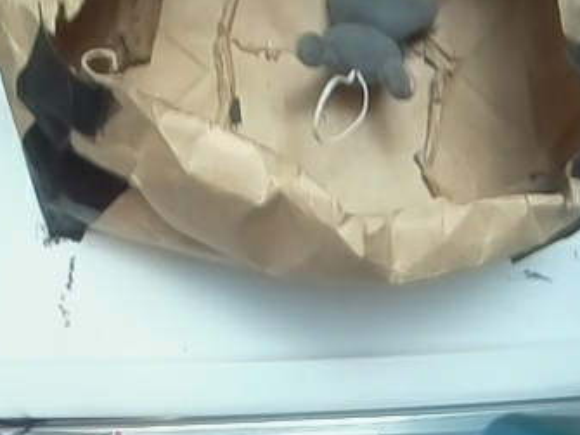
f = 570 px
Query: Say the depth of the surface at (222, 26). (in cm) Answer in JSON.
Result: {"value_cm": 30.5}
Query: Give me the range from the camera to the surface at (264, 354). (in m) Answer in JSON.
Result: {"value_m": 0.288}
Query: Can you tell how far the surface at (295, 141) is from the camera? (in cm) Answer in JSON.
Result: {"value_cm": 29.6}
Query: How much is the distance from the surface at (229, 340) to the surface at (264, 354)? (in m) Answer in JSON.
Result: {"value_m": 0.019}
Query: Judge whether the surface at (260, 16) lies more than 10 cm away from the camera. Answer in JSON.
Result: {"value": true}
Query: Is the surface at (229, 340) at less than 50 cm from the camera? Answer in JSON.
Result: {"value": true}
